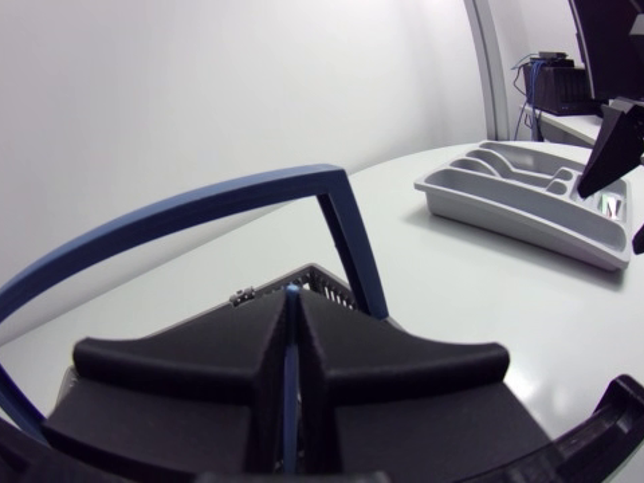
**Given the spot at (x=383, y=236) and the spot at (x=486, y=293), return the one closer to the camera.**
spot at (x=486, y=293)

**How far apart are the spot at (x=533, y=154) and the spot at (x=273, y=211) in real space, point to point? [cm] A rough figure will do. Just the number.**
58

**What distance is the spot at (x=273, y=211) from the camera at? [cm] A rough figure will do. Just the number.**
65

**Estimate how far the spot at (x=443, y=330) lies from the spot at (x=518, y=368) in the physical scene. [cm] A rough figure will do. Just the number.**
9

**Could you work out the distance between the spot at (x=383, y=236) and the spot at (x=486, y=293)? [cm] A rough figure will do. Just the number.**
19

**Of the spot at (x=443, y=330) and the spot at (x=518, y=368), which lies nearer to the camera?**
spot at (x=518, y=368)

**How far is the spot at (x=134, y=197) from me, looking through this camera? [cm] A rough figure will do. Just the number.**
49

**Give the depth of the spot at (x=533, y=154) relative to the camera. [cm] A rough figure will do. Just the number.**
50

